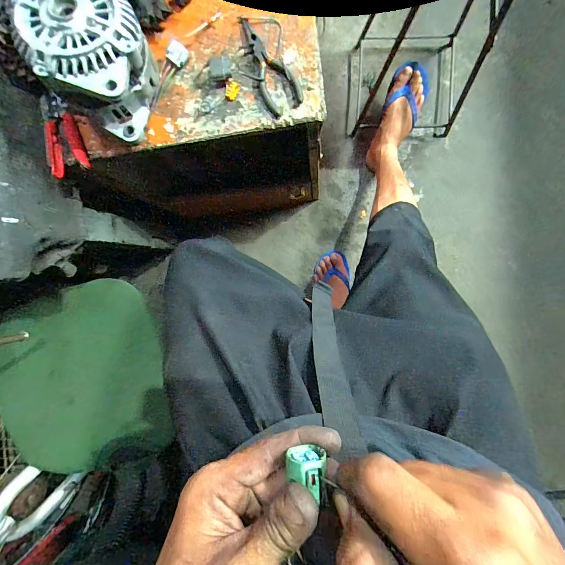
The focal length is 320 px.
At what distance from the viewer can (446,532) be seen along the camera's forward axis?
0.116m

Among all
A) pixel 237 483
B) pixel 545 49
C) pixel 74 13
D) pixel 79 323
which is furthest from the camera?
pixel 545 49

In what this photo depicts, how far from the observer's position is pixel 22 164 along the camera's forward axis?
47.8cm

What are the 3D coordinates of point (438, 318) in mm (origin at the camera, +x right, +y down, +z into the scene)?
(202, 47, 408)

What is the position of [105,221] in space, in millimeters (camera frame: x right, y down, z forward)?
(-361, -125, 646)

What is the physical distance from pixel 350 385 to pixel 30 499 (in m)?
0.875

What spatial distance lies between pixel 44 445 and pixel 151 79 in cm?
79.2

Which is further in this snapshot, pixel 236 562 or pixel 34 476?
pixel 34 476

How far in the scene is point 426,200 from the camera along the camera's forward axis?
93.6cm

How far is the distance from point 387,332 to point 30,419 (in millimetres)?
800

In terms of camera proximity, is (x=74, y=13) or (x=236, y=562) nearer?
(x=236, y=562)

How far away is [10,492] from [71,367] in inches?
11.56

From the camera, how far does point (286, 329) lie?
0.388m

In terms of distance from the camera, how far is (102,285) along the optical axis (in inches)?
27.31

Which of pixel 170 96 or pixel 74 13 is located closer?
pixel 74 13

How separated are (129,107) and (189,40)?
0.149 metres

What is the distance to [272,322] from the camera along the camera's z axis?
1.323 feet

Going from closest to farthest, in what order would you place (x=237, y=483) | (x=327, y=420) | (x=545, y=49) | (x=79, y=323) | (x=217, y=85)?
(x=237, y=483) → (x=327, y=420) → (x=217, y=85) → (x=79, y=323) → (x=545, y=49)

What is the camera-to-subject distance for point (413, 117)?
83.8 cm

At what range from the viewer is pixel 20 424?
2.317ft

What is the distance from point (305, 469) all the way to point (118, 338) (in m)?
0.672

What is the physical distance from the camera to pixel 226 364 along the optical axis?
36.3 cm

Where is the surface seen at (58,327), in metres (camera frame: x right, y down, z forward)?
(-0.492, 0.098, 0.694)
